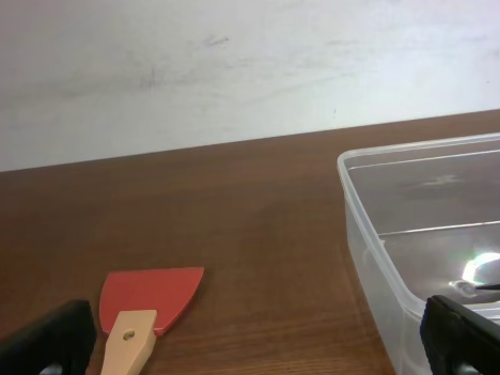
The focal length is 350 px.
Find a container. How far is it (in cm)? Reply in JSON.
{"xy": [474, 207], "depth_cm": 35.1}
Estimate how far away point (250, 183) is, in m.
0.492
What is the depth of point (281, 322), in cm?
29.0
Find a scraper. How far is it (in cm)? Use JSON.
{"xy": [146, 295], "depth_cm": 31.3}
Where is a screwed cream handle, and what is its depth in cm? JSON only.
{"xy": [129, 343], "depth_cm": 27.0}
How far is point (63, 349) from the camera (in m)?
0.081
